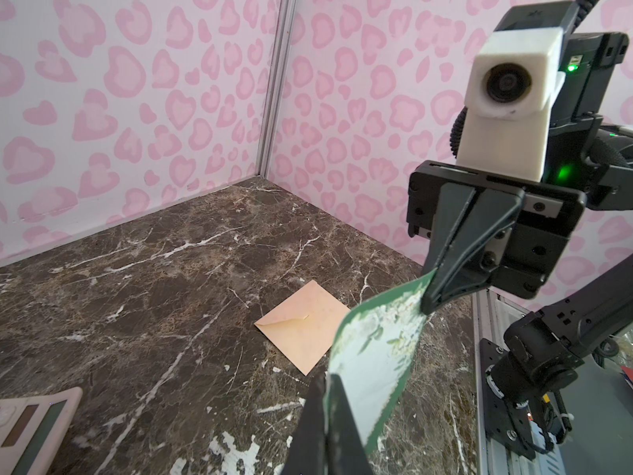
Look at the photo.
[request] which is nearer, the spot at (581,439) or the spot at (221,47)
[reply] spot at (581,439)
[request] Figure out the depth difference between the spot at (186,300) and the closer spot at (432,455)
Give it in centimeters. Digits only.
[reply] 8.1
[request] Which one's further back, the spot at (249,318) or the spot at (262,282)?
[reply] spot at (262,282)
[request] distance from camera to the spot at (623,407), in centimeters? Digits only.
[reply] 50.8
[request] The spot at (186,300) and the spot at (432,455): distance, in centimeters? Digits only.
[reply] 41.7
